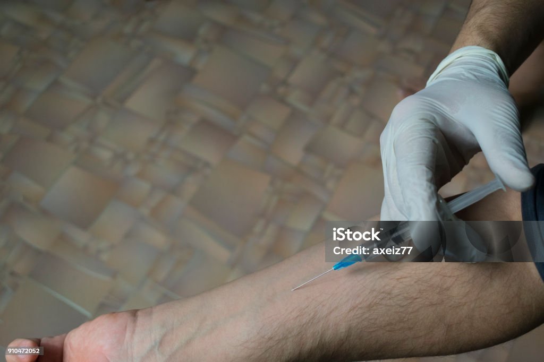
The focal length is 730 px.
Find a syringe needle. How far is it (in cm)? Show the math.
Location: (312, 279)
Edges: (291, 290), (333, 268)
Apparent span = sqrt((333 - 291)^2 + (290 - 268)^2) = 47 px
True span: about 2.8 cm
Distance from the camera = focal length * true span / apparent span = 730 * 2.8 / 47 = 43.5 cm
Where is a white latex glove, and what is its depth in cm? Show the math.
Location: (451, 134)
Edges: (381, 219), (505, 69)
Apparent span = sqrt((505 - 381)^2 + (219 - 69)^2) = 195 px
True span: about 10.9 cm
Distance from the camera = focal length * true span / apparent span = 730 * 10.9 / 195 = 40.8 cm
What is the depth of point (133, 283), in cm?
51.8
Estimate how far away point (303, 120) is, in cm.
59.5
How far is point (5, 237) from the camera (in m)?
0.537
